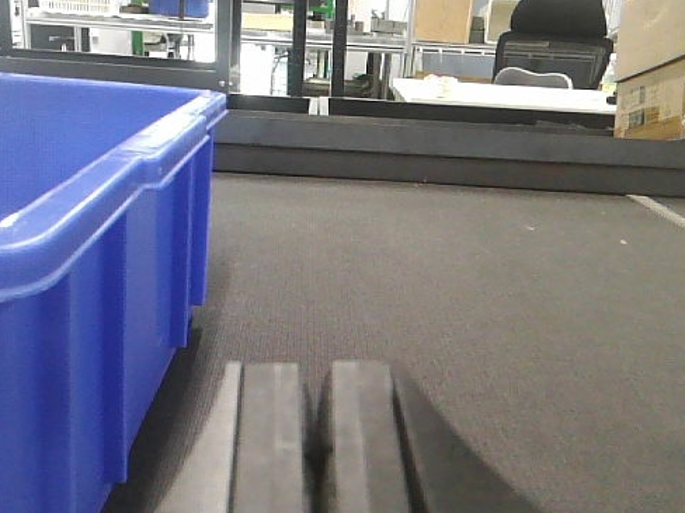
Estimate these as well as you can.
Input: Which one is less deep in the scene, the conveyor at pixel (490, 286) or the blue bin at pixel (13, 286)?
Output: blue bin
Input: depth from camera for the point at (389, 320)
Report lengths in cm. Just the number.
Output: 55.4
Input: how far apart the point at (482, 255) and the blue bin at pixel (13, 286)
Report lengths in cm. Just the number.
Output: 57.8
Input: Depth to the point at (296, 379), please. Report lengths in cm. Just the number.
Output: 10.6
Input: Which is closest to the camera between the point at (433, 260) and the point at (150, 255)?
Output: point at (150, 255)
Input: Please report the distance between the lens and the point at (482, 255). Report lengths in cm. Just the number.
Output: 71.5
